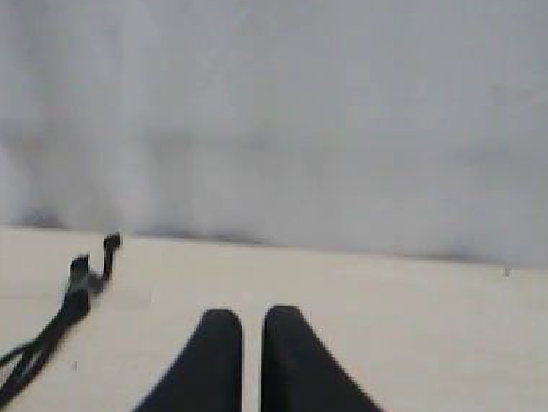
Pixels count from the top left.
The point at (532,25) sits 24 in from the camera.
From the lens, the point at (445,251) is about 29 in away.
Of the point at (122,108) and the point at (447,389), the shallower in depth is the point at (447,389).
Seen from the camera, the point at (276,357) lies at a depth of 4 in.
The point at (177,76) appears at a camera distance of 26 in.
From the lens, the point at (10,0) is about 25 in away.
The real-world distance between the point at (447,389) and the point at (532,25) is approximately 12 in.
